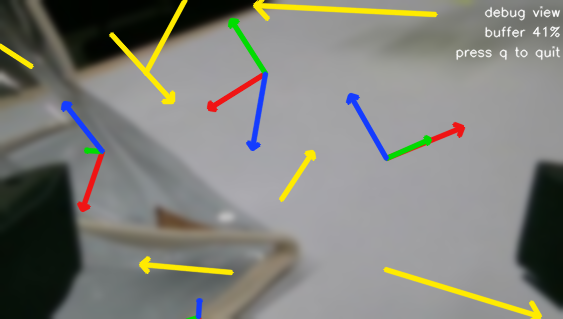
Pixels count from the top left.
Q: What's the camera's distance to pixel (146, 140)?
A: Approx. 310 millimetres
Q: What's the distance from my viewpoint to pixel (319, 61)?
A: Approx. 409 millimetres
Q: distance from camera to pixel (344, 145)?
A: Approx. 282 millimetres
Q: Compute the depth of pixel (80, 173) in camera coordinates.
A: Approx. 283 millimetres
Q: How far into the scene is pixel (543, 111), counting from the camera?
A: Approx. 293 millimetres
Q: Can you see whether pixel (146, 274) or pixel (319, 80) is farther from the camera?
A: Pixel (319, 80)
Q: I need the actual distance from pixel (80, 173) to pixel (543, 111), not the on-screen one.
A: Approx. 297 millimetres
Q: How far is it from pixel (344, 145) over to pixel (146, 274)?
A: Approx. 142 millimetres
